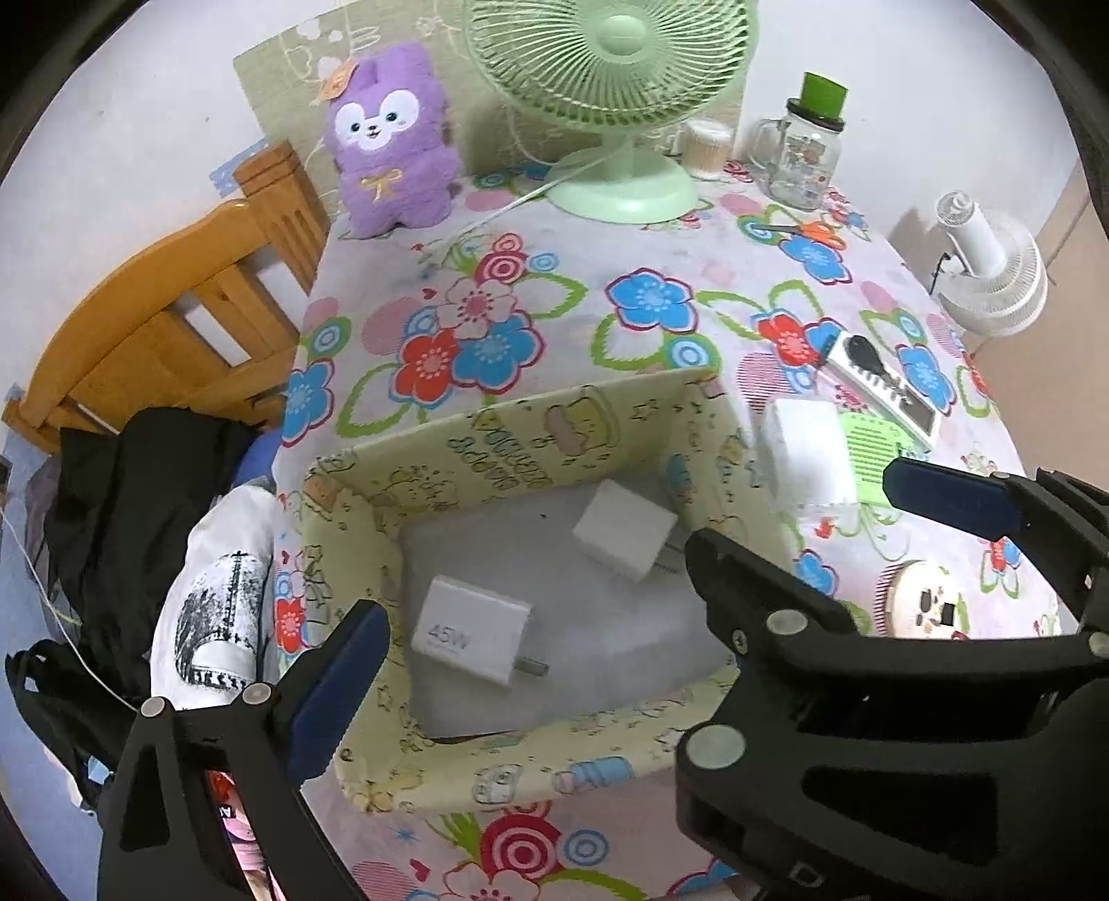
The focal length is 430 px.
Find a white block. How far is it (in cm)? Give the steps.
Position in the image: (622, 530)
Endpoints: (585, 510), (661, 550)
Apparent size = √((661 − 585)² + (550 − 510)²) = 86 px
Actual size ≈ 4.5 cm
Depth = focal length × actual size / apparent size = 430 × 4.5 / 86 = 22.5 cm
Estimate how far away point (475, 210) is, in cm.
39.2
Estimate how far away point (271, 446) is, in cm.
62.8
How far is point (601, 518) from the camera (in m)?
0.223
